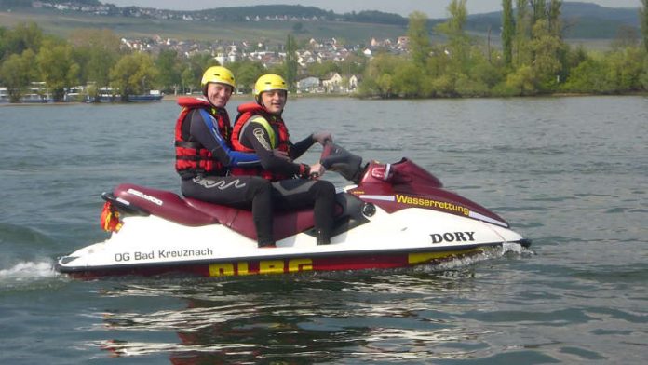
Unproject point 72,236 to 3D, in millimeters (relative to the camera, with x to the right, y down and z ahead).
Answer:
(-2822, 610, 10875)

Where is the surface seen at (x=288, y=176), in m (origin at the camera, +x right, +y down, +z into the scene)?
(-0.31, -0.05, 8.39)

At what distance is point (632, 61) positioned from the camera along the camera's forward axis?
78.9 metres

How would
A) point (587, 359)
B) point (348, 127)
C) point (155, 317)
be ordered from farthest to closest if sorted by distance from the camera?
1. point (348, 127)
2. point (155, 317)
3. point (587, 359)

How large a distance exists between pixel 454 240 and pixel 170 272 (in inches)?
95.2

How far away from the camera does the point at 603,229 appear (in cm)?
1070

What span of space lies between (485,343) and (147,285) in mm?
3111

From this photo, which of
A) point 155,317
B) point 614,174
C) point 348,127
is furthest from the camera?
point 348,127

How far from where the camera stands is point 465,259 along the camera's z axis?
8.42 meters

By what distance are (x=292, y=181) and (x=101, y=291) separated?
185 cm

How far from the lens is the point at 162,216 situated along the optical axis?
8.27 metres

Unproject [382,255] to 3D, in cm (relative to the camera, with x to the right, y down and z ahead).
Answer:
(49, 62, 823)

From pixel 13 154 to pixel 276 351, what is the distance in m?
18.5

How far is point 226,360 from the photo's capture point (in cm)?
624

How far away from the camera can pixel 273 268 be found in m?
8.22

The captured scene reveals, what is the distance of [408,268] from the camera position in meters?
8.41

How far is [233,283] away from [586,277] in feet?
9.89

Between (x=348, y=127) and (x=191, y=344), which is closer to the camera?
(x=191, y=344)

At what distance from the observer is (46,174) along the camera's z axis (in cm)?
1783

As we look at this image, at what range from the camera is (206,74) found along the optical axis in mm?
8148

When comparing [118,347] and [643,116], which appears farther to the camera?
[643,116]

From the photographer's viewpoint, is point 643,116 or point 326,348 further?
point 643,116

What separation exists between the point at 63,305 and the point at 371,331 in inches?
99.6
